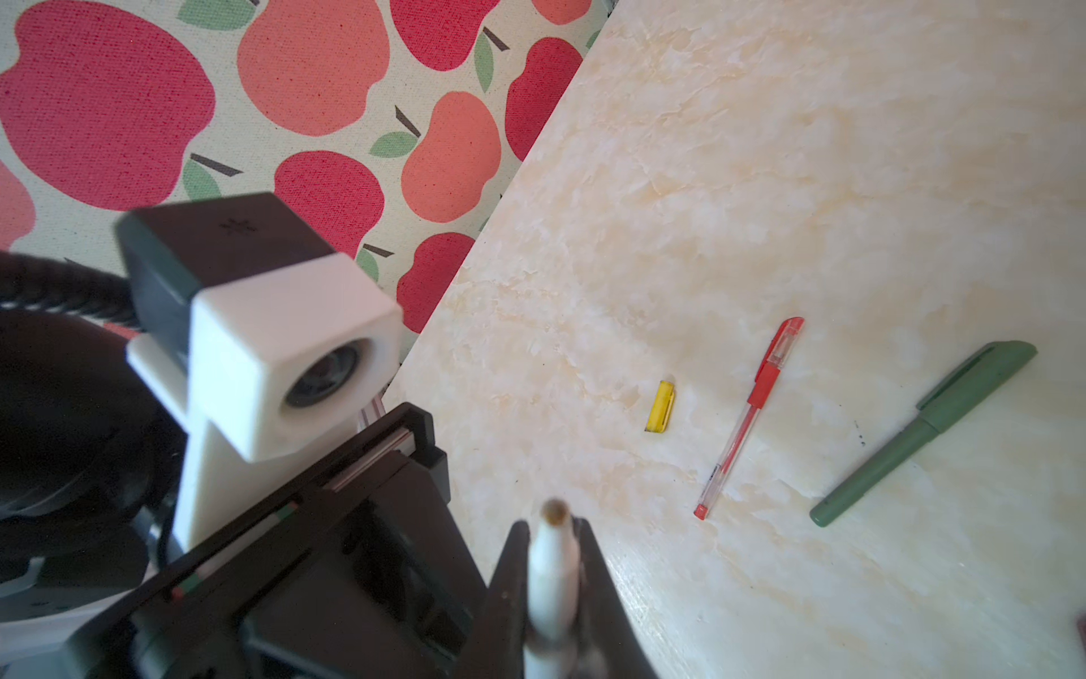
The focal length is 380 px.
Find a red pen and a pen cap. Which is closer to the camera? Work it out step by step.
Red pen: at (789, 329), depth ≈ 27.5 cm
Pen cap: at (952, 390), depth ≈ 21.0 cm
Comparison: 21.0 < 27.5
Closer to the camera: pen cap
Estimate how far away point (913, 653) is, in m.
0.194
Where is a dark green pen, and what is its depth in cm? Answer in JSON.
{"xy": [986, 383], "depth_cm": 20.4}
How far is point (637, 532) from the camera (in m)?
0.298
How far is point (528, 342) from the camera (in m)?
0.447
